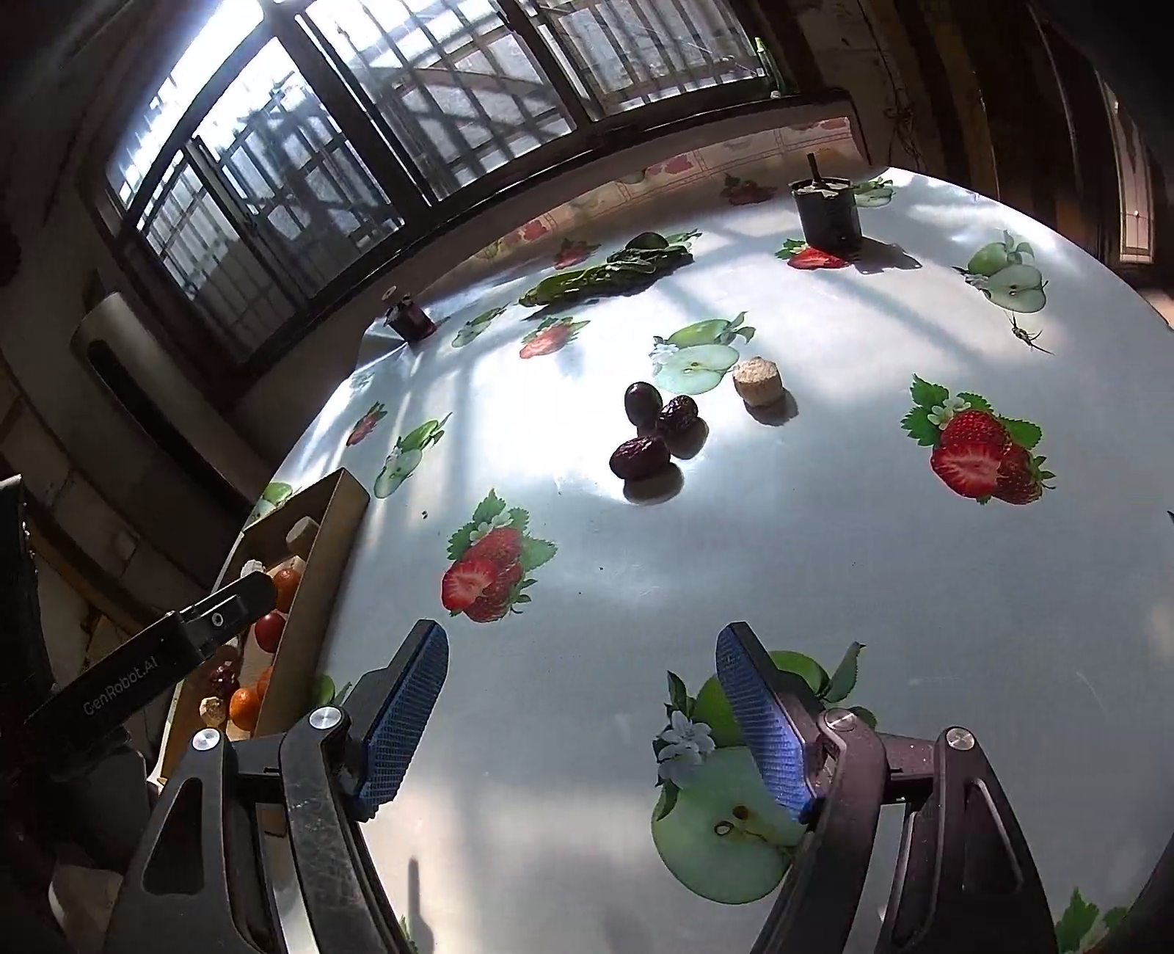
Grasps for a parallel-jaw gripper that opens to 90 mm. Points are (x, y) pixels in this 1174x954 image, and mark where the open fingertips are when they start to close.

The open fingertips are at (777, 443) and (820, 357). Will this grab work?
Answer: No

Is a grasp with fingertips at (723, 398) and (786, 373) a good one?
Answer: Yes

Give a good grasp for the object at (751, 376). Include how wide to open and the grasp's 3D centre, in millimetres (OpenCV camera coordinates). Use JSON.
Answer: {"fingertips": [[719, 397], [798, 380]], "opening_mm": 48, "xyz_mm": [100, -66, 231]}

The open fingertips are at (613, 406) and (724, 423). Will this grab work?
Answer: Yes

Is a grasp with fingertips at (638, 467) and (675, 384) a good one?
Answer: No

